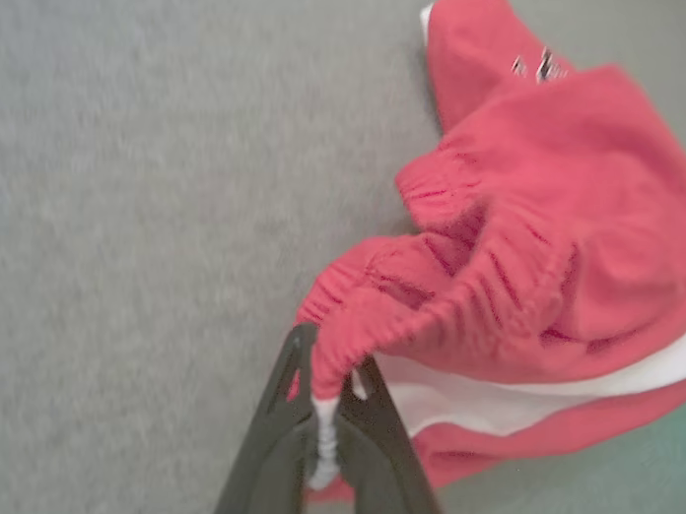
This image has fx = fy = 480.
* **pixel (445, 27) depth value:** 214 millimetres
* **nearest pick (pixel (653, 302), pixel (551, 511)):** pixel (653, 302)
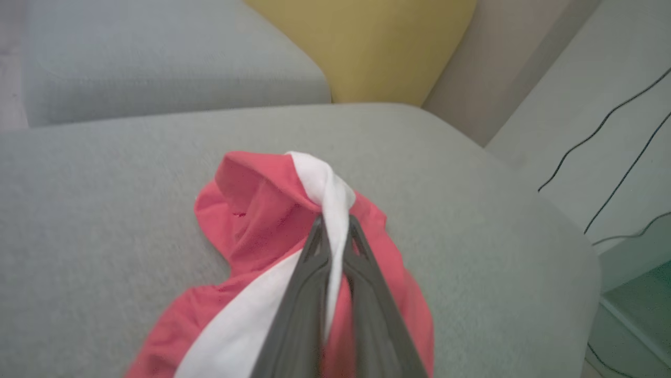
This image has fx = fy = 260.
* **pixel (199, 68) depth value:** 466 millimetres
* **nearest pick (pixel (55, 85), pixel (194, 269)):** pixel (194, 269)
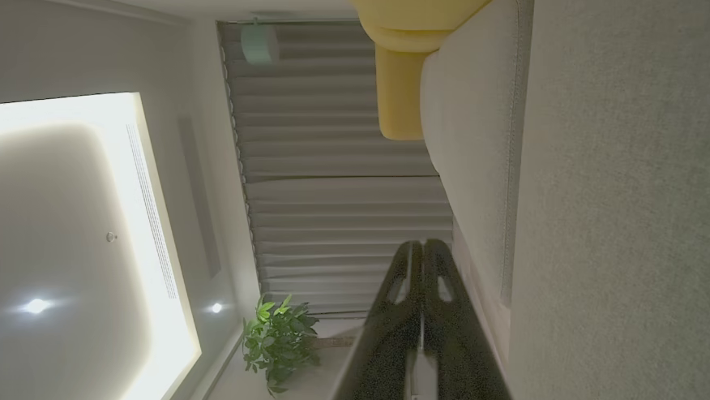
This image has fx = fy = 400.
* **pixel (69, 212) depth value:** 2563 millimetres
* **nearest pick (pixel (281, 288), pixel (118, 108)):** pixel (118, 108)
